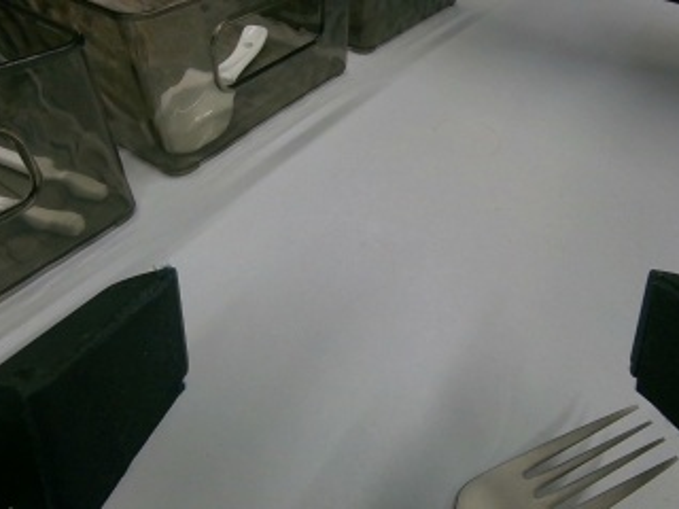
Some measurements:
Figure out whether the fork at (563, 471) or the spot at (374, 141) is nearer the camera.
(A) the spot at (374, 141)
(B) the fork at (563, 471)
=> (B) the fork at (563, 471)
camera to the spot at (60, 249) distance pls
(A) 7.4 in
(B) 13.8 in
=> (A) 7.4 in
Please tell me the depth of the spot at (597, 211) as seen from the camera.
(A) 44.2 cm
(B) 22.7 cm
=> (B) 22.7 cm
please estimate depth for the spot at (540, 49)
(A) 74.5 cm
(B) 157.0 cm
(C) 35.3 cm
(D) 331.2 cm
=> (C) 35.3 cm
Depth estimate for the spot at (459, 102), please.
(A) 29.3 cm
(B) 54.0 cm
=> (A) 29.3 cm
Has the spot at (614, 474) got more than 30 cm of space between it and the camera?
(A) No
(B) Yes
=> (A) No
